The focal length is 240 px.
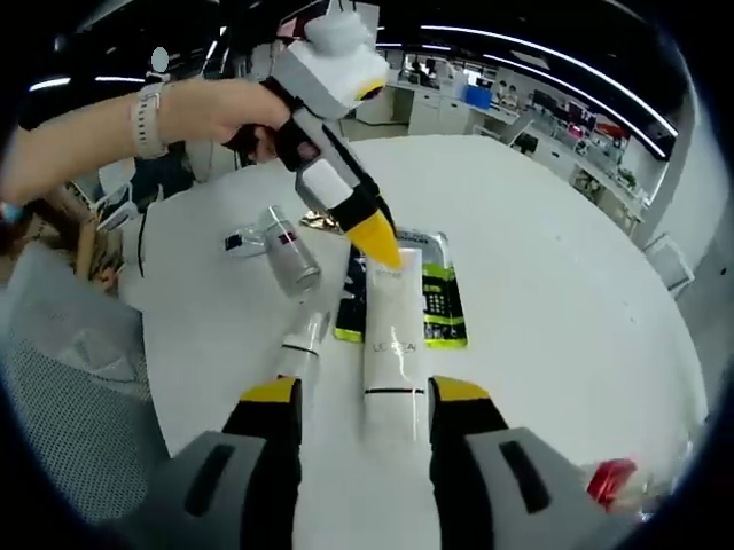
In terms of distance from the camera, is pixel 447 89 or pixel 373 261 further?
pixel 447 89

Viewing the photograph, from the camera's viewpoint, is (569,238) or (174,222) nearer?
(174,222)

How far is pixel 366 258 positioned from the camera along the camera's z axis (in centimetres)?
24.7

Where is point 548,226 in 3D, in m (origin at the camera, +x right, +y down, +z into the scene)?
(0.354, -0.091, 0.359)

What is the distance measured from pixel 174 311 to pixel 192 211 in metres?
0.195

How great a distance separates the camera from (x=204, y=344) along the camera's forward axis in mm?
173

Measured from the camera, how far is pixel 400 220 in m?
0.309

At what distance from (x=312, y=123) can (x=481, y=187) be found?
0.396m

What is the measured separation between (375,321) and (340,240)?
12.6 centimetres

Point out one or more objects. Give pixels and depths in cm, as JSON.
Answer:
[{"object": "white tube", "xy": [390, 344], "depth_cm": 16.3}]

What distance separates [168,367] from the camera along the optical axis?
0.151m

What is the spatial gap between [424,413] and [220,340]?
0.173m

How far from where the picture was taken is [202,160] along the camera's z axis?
1203 mm

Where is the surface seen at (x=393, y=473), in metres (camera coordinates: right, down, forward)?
(0.020, 0.138, 0.123)

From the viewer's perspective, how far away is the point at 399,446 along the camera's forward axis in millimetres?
138

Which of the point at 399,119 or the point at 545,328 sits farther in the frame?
the point at 399,119

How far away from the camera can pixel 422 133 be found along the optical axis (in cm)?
249.2

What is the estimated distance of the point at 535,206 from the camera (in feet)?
1.330
